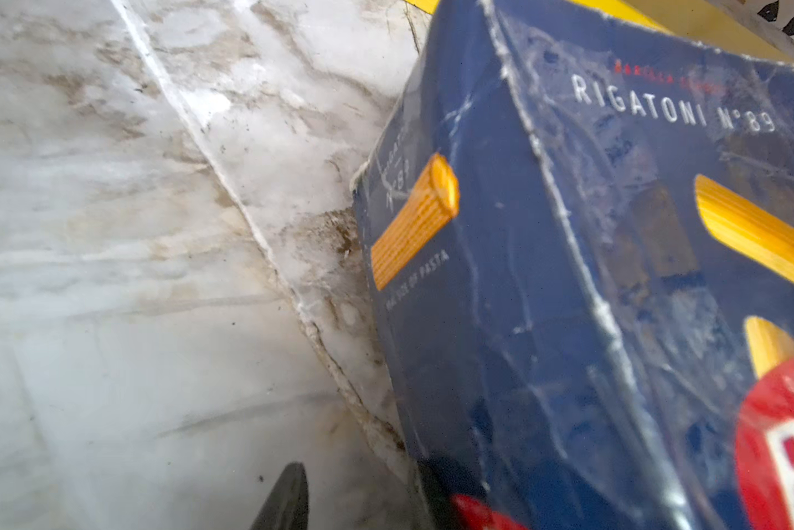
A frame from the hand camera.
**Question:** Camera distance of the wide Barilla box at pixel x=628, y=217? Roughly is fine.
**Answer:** Around 7cm.

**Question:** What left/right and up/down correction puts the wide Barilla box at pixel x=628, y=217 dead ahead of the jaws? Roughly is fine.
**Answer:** Shift 5cm to the right and 7cm up.

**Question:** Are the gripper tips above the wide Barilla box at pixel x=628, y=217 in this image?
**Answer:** No.

